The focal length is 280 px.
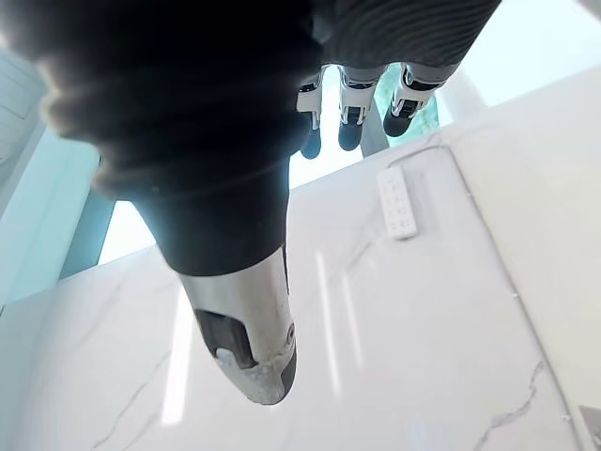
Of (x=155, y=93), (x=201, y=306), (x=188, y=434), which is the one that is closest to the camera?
(x=155, y=93)

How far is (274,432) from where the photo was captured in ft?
2.18

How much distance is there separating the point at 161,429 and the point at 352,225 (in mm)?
750

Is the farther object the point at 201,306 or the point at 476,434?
the point at 476,434

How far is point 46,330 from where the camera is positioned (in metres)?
1.09

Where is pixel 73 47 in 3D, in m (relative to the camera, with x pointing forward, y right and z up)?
(0.043, -0.034, 0.029)

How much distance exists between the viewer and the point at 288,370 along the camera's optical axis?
0.09 m

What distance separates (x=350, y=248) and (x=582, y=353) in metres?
0.49

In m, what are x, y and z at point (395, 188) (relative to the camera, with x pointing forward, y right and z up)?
(0.809, 0.292, 0.139)

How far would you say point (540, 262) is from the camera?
584 millimetres

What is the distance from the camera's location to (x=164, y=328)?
34.16 inches

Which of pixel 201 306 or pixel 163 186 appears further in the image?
pixel 201 306

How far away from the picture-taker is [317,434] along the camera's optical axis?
63.0cm

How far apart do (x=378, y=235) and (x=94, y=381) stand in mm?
987

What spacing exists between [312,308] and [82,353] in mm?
822

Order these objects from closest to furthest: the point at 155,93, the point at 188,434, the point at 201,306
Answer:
the point at 155,93
the point at 201,306
the point at 188,434

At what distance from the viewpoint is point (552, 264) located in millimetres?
565

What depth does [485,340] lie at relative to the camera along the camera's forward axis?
23.04 inches

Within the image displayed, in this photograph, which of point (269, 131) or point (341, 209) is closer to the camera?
point (269, 131)

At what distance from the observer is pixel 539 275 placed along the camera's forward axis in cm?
57.2

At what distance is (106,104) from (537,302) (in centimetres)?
73.9

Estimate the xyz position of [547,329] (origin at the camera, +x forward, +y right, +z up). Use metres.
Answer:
(0.530, 0.478, -0.173)

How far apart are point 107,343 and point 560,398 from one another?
1.18 m
